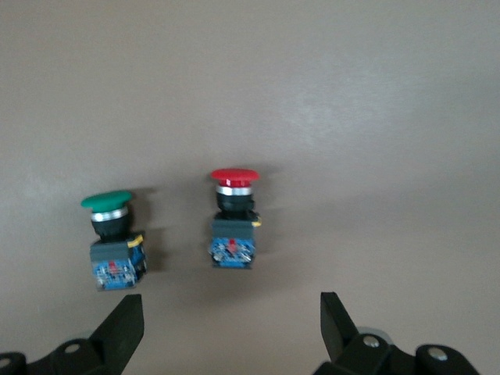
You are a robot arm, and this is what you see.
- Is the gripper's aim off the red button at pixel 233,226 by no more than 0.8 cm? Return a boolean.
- False
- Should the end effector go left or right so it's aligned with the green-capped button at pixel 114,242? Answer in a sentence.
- The green-capped button at pixel 114,242 lies to the gripper's left.
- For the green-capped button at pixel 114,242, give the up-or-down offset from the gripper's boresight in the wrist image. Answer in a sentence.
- The vertical component of the green-capped button at pixel 114,242's offset from the gripper axis, in the wrist image, is 0.5 cm up.
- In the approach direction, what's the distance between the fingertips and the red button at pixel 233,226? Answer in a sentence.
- To be level with the red button at pixel 233,226, the gripper must still advance 8.1 cm.
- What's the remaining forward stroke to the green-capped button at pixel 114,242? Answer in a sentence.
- Moving straight along its axis, the tool tip reaches the level of the green-capped button at pixel 114,242 after 8.7 cm.
